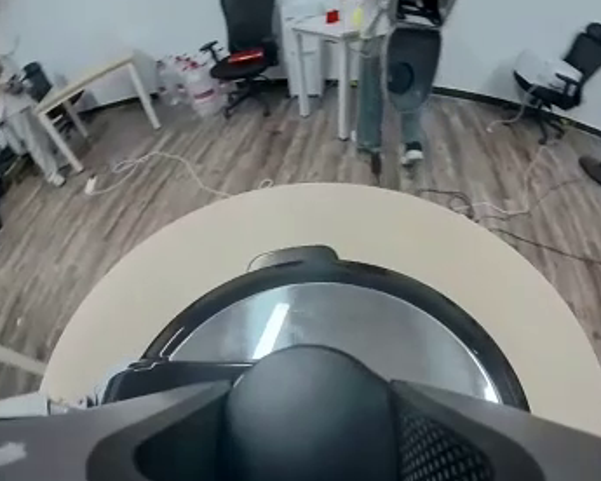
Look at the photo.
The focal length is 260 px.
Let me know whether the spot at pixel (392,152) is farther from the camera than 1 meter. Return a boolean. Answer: True
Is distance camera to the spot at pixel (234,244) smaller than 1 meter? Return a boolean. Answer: True
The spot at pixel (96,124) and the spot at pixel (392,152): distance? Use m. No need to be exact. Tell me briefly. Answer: Looks like 3.7 meters.
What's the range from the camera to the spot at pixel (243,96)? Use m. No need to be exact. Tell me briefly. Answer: 2.4 meters from the camera.
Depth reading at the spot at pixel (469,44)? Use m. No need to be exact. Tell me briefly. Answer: 1.8 meters, roughly.
